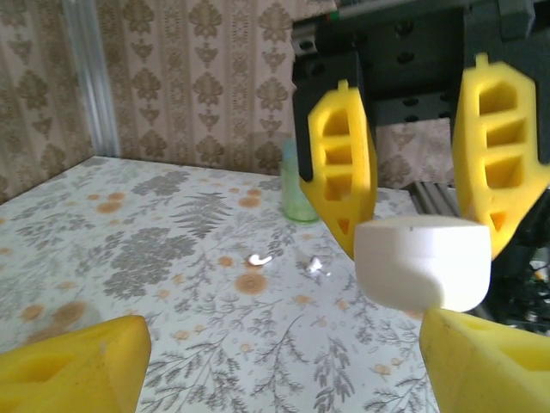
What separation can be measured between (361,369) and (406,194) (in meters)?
0.44

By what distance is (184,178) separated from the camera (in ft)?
2.25

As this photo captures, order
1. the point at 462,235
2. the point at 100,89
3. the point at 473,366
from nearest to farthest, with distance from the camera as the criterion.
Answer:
the point at 473,366
the point at 462,235
the point at 100,89

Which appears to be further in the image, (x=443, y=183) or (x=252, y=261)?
(x=443, y=183)

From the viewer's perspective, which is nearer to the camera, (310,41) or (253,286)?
(310,41)

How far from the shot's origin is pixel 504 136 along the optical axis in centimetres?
10.9

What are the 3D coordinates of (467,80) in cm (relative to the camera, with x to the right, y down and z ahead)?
(6.2, -4.1, 10.8)

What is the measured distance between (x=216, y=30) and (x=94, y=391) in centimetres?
71.3

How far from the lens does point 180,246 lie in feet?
1.57

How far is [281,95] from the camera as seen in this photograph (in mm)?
698

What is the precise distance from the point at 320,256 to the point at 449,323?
1.317 ft

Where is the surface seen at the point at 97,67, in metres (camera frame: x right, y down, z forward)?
(-0.391, -0.302, 0.719)

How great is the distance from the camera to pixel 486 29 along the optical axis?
106 millimetres

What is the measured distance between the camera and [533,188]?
103 mm

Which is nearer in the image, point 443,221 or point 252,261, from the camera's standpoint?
point 443,221

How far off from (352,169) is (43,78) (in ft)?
2.38

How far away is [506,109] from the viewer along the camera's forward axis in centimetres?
10.9

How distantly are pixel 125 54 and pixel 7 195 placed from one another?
364 millimetres

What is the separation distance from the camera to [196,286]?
410mm

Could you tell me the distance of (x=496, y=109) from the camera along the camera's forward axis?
0.11 m

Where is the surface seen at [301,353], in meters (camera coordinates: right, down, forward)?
(0.023, 0.145, 0.332)

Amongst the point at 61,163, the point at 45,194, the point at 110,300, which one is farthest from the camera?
the point at 61,163
